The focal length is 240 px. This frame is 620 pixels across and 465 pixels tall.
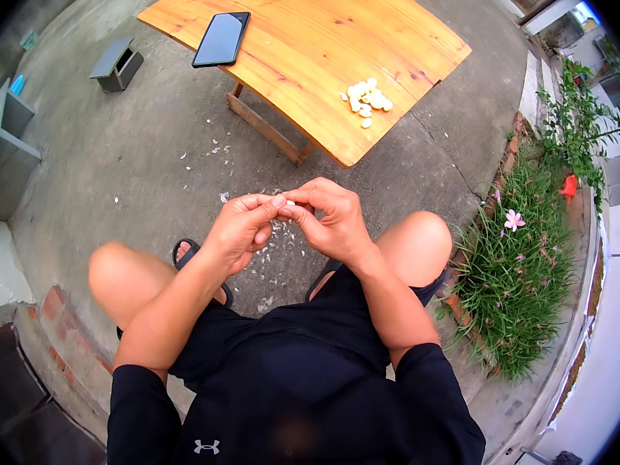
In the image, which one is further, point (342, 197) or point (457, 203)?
point (457, 203)

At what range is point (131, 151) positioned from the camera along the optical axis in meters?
0.71

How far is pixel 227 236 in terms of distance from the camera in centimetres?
29.3

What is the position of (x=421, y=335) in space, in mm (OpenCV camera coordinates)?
(186, 170, 338)

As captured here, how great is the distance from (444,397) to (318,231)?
30.1 centimetres

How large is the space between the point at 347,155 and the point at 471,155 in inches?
42.83

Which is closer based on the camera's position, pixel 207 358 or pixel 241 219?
pixel 241 219

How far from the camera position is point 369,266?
0.33 meters

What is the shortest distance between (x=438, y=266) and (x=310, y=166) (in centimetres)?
58.6

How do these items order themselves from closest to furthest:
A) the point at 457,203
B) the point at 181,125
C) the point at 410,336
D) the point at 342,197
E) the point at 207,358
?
the point at 342,197 < the point at 410,336 < the point at 207,358 < the point at 181,125 < the point at 457,203

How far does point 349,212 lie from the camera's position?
0.30m

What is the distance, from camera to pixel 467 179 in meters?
0.97

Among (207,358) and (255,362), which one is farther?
(207,358)

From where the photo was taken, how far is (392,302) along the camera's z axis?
13.11 inches

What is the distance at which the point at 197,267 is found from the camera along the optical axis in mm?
284

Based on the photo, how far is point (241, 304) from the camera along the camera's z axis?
765 mm

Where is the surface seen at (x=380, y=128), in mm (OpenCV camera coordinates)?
(110, -160, 332)

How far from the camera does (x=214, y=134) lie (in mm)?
788

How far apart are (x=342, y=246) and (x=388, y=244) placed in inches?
6.38

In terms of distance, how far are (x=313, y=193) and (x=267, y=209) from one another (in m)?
0.07

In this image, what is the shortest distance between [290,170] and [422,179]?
22.02 inches

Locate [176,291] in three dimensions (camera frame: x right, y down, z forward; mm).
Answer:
(-179, 78, 276)

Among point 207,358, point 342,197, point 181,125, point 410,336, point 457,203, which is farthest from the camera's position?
point 457,203
